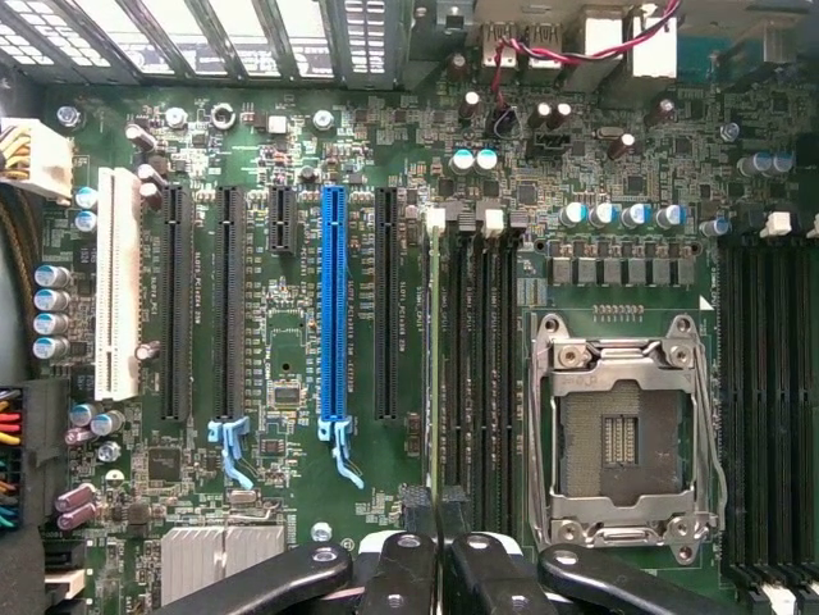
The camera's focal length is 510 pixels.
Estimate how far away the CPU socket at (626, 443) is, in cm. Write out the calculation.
Real span ≈ 8.3 cm
Opposite edges: (626, 544), (628, 338)
Span in the image = √((628 − 626)² + (544 − 338)²) = 206 px
Distance = focal length × real span / span in the image = 510 × 8.3 / 206 = 20.5 cm
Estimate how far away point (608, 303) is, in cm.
20.7
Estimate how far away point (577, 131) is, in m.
0.209
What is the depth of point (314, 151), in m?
0.203
